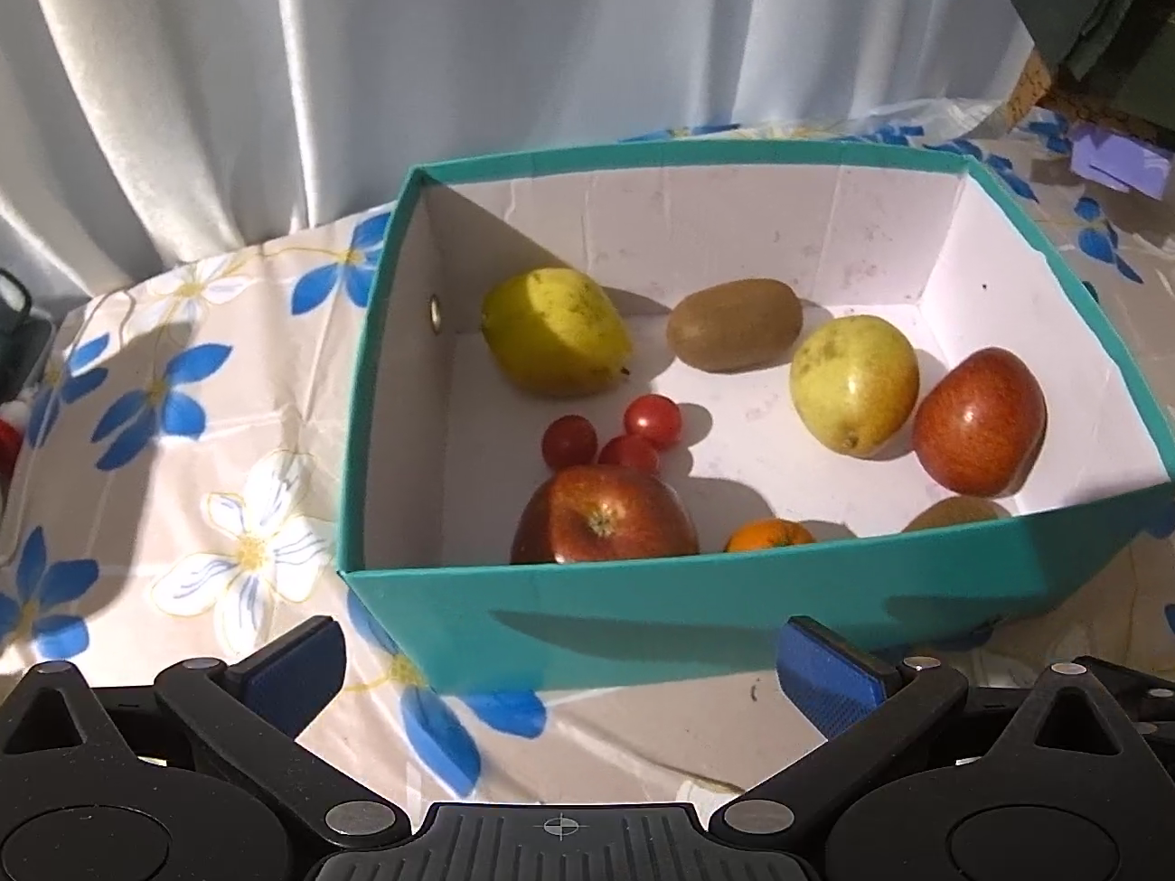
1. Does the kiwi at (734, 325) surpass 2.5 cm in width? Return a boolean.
true
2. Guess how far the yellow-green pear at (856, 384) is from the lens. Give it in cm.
approximately 26.8 cm
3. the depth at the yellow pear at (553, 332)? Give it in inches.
approximately 11.8 in
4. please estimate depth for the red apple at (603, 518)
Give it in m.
approximately 0.232 m
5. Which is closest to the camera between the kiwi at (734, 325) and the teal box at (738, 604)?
the teal box
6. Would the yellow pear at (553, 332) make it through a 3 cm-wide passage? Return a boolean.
false
